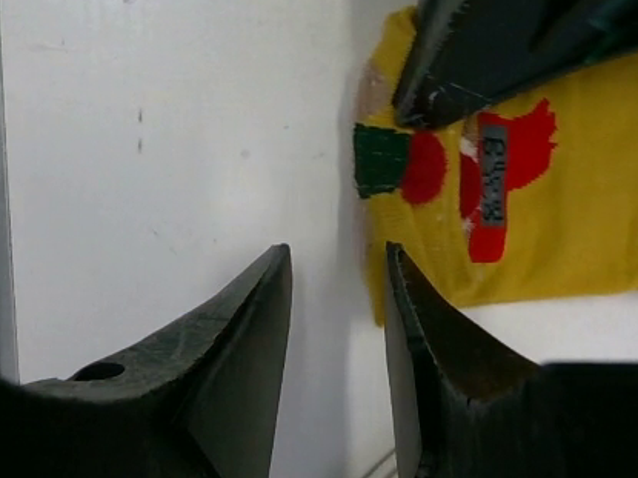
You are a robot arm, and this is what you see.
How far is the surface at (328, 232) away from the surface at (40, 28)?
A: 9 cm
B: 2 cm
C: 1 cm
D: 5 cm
A
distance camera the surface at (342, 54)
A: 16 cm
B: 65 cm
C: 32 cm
A
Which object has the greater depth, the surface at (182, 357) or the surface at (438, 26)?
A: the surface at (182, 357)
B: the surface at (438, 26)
B
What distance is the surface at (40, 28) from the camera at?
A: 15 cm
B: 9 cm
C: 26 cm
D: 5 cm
A
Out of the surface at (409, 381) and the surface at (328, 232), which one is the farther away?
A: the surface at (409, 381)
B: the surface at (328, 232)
B
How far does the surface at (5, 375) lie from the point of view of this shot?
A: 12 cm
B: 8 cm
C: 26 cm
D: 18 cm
D
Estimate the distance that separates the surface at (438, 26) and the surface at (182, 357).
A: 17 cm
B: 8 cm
B
